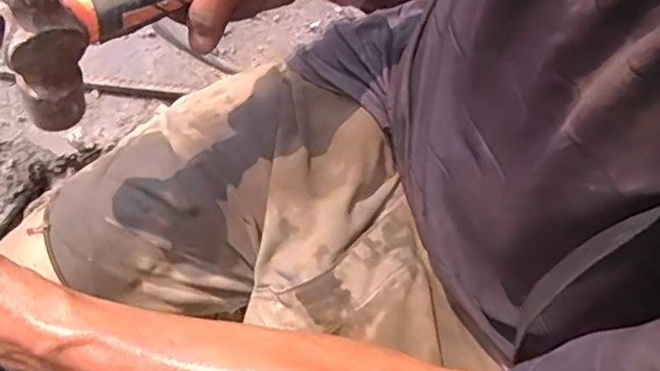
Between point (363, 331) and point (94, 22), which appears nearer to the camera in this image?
point (94, 22)

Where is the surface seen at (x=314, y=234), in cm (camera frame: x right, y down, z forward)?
(-1.3, 3.4, 43.1)

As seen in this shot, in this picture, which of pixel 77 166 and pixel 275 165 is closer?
pixel 275 165

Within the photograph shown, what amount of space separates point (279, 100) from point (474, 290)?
193mm

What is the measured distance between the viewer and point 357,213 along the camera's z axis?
0.430 meters

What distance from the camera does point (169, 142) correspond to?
1.492ft

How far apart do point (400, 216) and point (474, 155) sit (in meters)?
0.087

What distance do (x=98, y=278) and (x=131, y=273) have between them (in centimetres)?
2.7

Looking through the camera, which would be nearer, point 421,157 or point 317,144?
point 421,157

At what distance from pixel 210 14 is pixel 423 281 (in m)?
0.222

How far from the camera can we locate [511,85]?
0.321 meters

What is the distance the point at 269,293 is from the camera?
0.448 meters

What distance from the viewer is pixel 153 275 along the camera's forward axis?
44.5 cm

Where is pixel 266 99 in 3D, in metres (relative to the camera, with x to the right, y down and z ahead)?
(-0.050, -0.066, 0.466)

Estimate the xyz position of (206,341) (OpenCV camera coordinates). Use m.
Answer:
(-0.059, 0.074, 0.284)

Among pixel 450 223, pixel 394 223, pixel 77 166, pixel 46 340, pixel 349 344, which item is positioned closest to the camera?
pixel 46 340

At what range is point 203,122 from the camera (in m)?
0.457

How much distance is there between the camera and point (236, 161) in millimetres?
445

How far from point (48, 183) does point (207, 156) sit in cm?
22.2

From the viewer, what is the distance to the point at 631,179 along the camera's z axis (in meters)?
0.244

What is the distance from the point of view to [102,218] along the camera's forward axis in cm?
43.7

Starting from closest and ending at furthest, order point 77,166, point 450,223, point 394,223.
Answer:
point 450,223, point 394,223, point 77,166

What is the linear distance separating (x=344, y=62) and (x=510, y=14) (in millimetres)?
169
